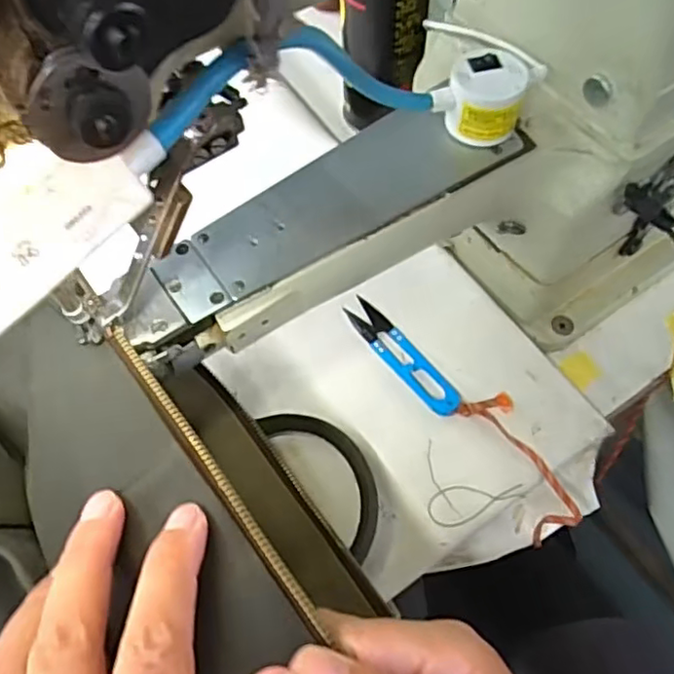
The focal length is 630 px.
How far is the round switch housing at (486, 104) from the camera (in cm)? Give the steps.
Edges: (485, 48), (484, 147)
Physical size ≈ 5.0 cm
Apparent size = √((485 - 484)² + (147 - 48)²) = 99 px
Depth = focal length · physical size / apparent size = 630 · 5.0 / 99 = 31.8 cm
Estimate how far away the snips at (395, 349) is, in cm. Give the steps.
Edges: (345, 308), (451, 416)
Physical size ≈ 9.8 cm
Apparent size = √((451 - 345)² + (416 - 308)²) = 151 px
Depth = focal length · physical size / apparent size = 630 · 9.8 / 151 = 40.9 cm
